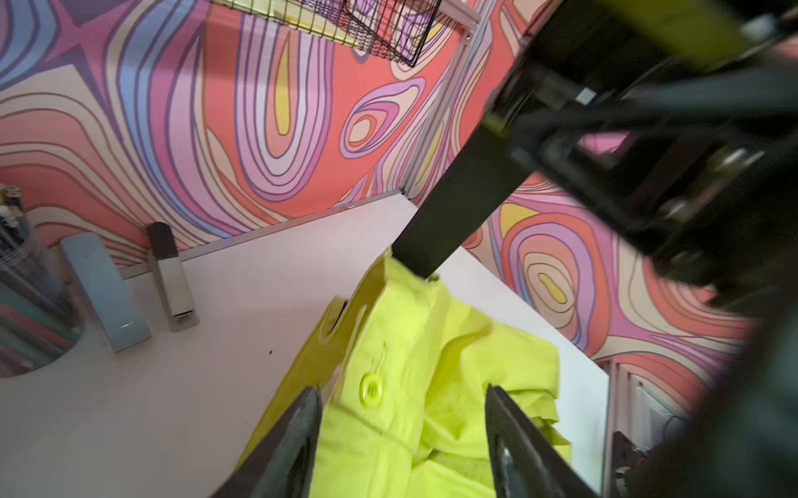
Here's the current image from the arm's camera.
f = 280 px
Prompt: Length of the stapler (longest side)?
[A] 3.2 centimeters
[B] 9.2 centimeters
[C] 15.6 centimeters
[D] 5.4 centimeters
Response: C

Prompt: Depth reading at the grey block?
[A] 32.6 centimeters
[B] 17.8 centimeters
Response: A

